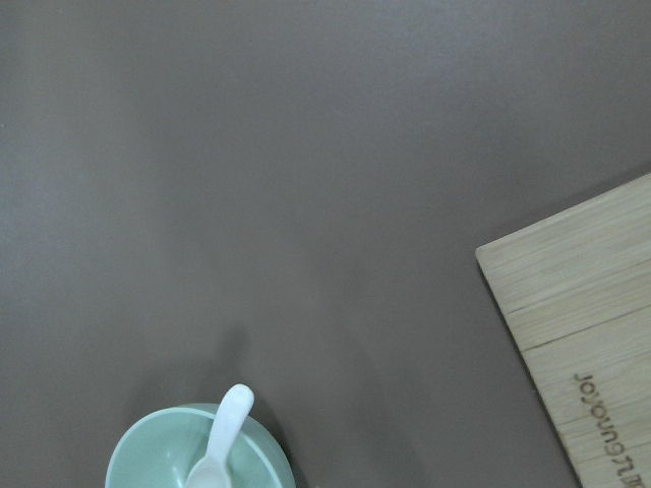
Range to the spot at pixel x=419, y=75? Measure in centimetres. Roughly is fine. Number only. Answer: 30
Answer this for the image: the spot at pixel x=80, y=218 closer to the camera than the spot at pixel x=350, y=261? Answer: No
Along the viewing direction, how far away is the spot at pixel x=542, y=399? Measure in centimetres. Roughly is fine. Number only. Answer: 28
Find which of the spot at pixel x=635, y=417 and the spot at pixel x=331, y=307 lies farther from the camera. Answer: spot at pixel x=331, y=307
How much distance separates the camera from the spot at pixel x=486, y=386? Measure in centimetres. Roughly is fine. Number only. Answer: 29
